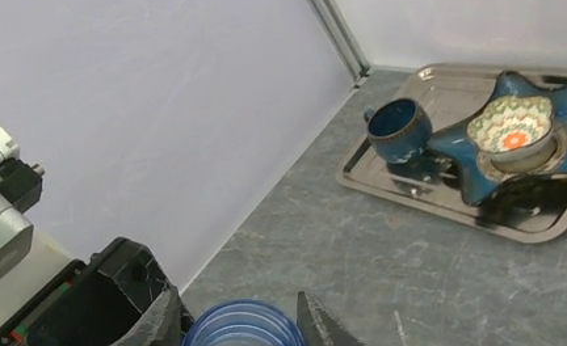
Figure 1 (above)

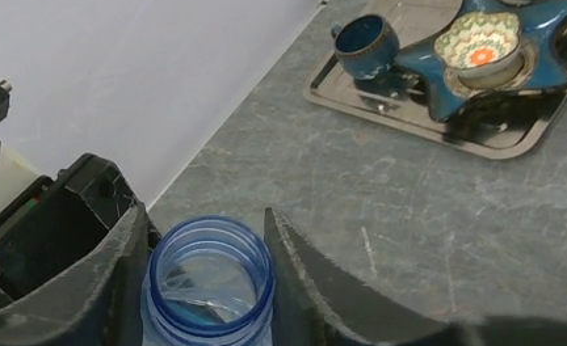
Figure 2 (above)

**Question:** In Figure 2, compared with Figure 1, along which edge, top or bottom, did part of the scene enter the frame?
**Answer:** Bottom.

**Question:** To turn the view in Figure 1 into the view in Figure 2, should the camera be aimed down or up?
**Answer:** Down.

